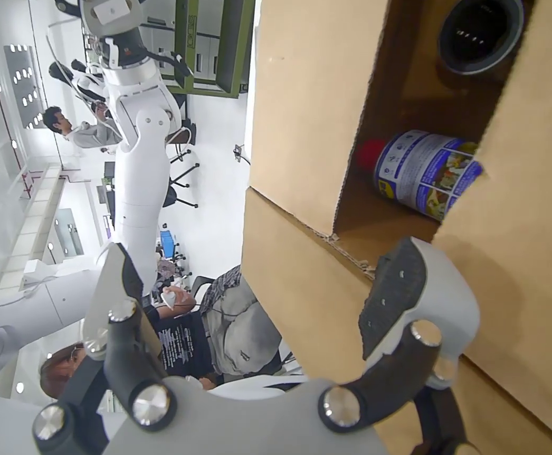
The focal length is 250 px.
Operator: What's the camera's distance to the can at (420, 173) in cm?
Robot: 20.1 centimeters from the camera.
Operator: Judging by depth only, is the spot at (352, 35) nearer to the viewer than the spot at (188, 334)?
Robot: Yes
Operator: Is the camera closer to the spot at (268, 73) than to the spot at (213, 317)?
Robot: Yes
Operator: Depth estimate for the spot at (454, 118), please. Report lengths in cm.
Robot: Looks like 24.2 centimeters.
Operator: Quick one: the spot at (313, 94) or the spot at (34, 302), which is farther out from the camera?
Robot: Probably the spot at (34, 302).
